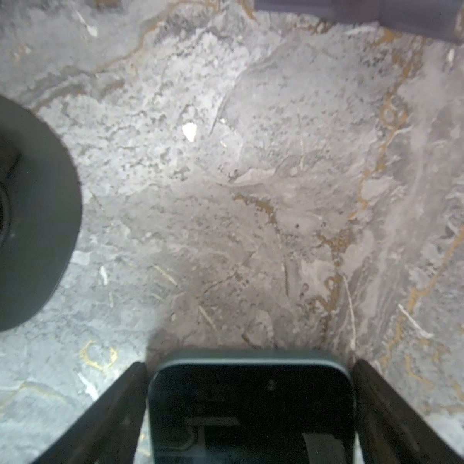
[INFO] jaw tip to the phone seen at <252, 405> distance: 1 centimetre
